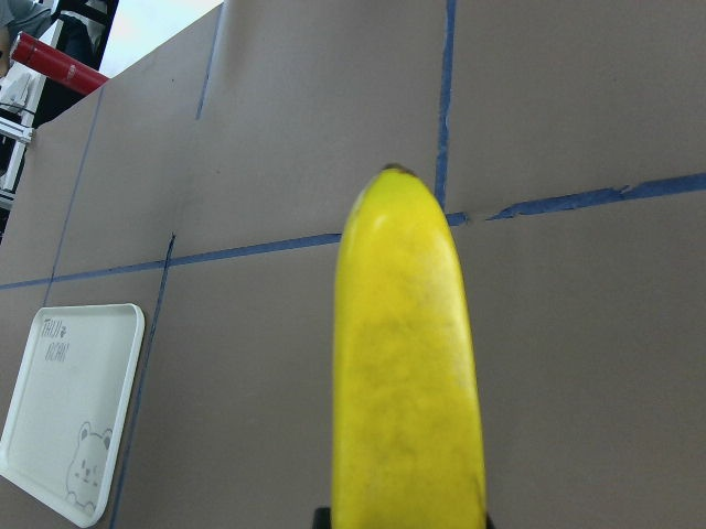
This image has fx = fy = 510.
The camera's distance to the spot at pixel (x=65, y=370) is greater than its distance to the spot at pixel (x=364, y=368) by 65.1 cm.
Looking at the spot at pixel (x=217, y=184) and the spot at pixel (x=325, y=416), the one further back is the spot at pixel (x=217, y=184).
The z-distance from the camera to the spot at pixel (x=181, y=161) is 70.5 cm.
